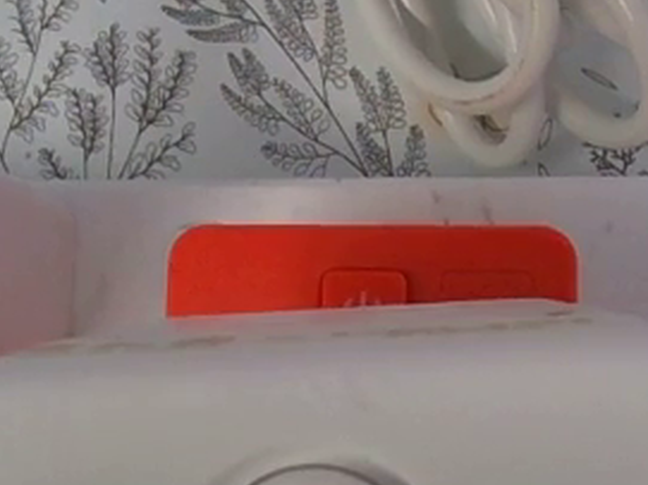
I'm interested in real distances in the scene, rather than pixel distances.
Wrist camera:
So how far is the spot at 113,108 from the spot at 211,390? Tell me briefly.
That's roughly 20.0 cm.
i need the depth for the spot at 457,211
Tell me briefly.
The camera is 20.3 cm from the spot at 457,211.
Would the spot at 335,287 be farther from the viewpoint than the spot at 582,96?
No
Would you say the spot at 113,108 is behind the spot at 211,390, depth-wise, from the camera's view?
Yes
From where this photo was taken, how far away is the spot at 96,118? Tell me briefly.
It's about 25.2 cm away.
